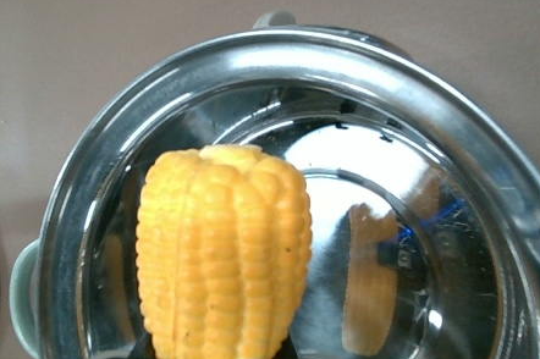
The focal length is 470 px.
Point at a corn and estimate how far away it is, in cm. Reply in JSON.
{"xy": [224, 236], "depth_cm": 11.3}
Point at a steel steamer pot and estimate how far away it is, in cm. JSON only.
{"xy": [506, 321], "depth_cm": 15.3}
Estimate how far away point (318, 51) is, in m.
0.16
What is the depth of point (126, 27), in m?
0.40
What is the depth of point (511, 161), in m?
0.14
